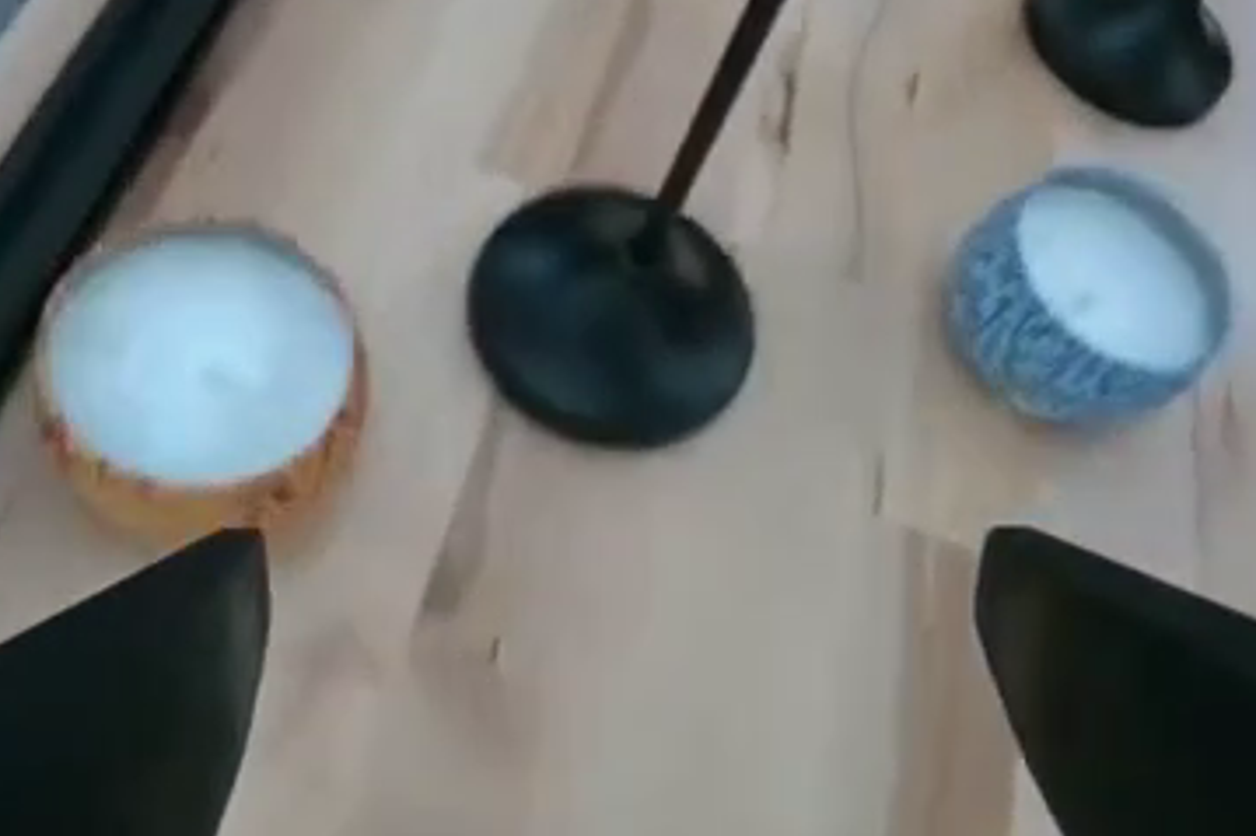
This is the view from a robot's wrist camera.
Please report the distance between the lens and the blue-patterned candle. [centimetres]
28.4
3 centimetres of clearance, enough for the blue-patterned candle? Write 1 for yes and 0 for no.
0
